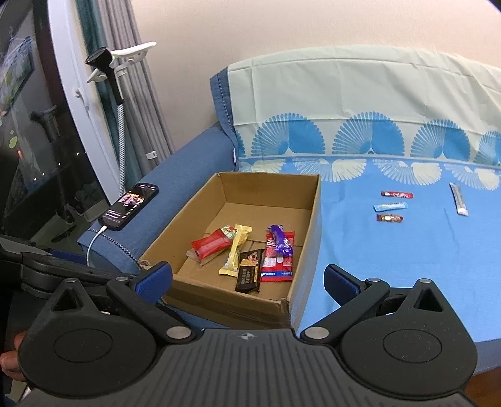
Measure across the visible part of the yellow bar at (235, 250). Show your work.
Actual span ≈ 11.3 cm
Edge pixels: (227, 275), (244, 225)
Span in pixels = √((244 - 227)² + (275 - 225)²) = 53 px
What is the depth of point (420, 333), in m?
0.046
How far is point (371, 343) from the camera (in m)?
0.048
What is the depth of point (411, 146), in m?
0.655
